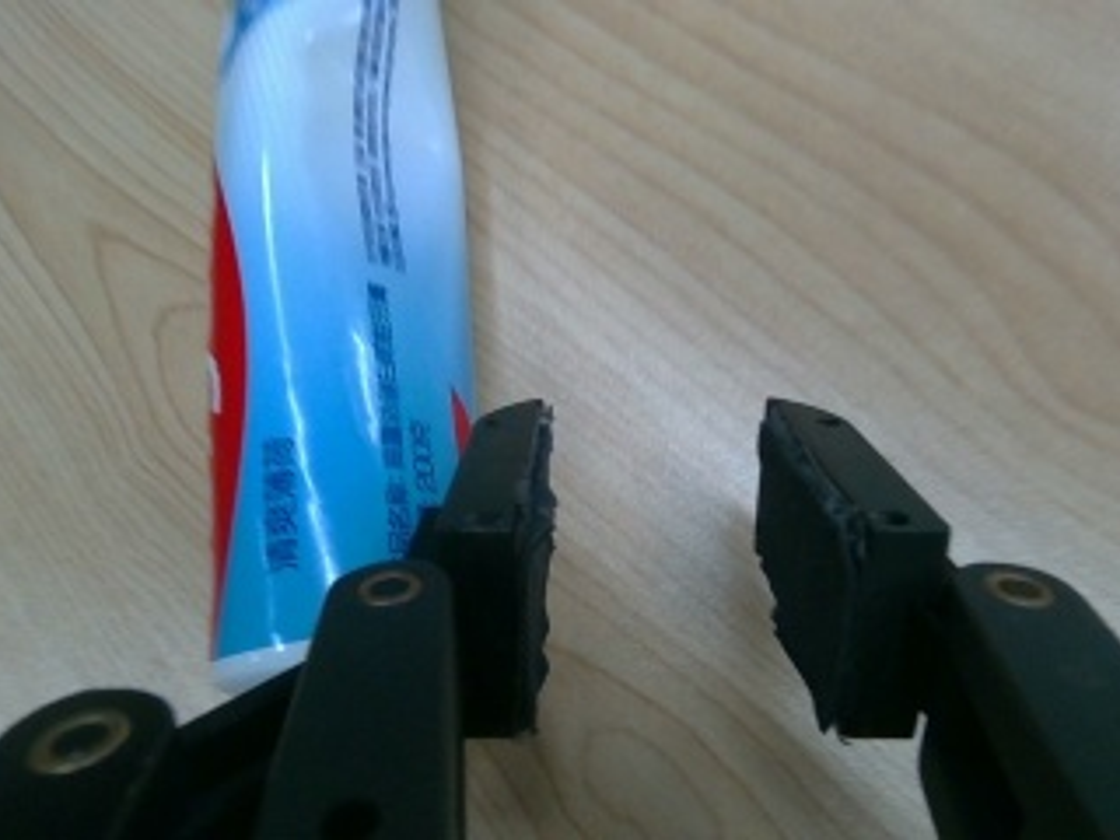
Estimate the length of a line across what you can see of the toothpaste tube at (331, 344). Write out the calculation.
Physical size ≈ 4.1 cm
Endpoints: (211, 344), (470, 344)
Size in the image = 470 - 211 = 259 px
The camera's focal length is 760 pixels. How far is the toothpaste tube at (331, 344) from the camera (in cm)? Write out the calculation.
Depth = focal length · physical size / size in the image = 760 · 4.1 / 259 = 12.0 cm
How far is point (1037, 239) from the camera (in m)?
0.141
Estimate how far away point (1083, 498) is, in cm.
12.4
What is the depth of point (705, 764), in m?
0.117
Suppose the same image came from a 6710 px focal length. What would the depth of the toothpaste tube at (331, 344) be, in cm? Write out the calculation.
Depth = focal length · physical size / size in the image = 6710 · 4.1 / 259 = 106.2 cm
